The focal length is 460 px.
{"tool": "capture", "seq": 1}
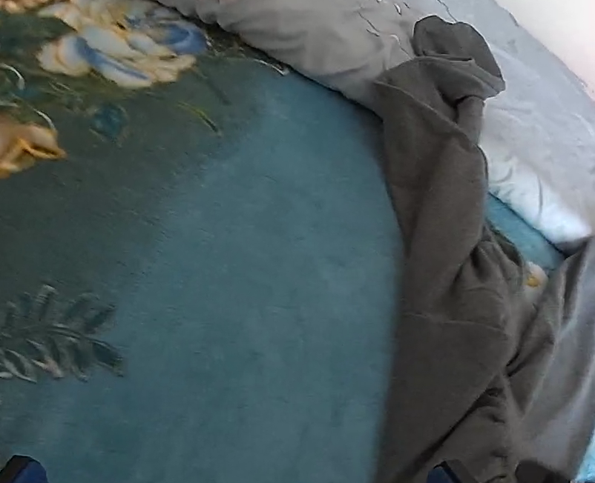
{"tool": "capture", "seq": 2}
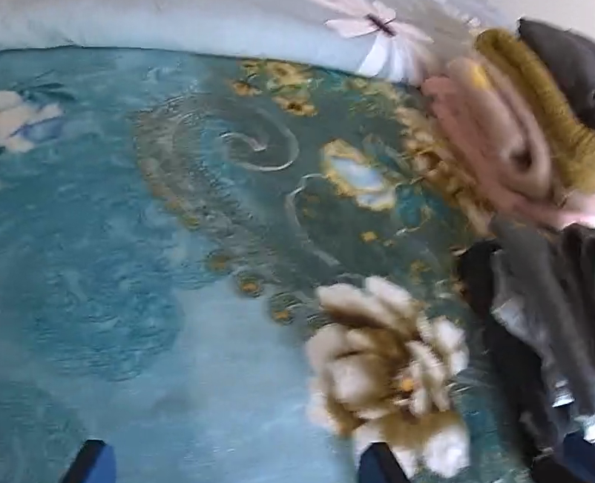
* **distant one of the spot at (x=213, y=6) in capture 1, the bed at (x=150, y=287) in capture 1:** the spot at (x=213, y=6) in capture 1
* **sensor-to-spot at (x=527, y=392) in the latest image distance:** 328 mm
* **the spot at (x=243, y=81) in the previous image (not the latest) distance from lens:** 461 mm
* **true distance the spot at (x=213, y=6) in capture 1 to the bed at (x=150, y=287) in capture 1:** 362 mm
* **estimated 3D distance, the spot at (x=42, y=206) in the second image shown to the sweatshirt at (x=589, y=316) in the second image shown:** 412 mm
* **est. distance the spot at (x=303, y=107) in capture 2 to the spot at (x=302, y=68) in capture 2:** 80 mm
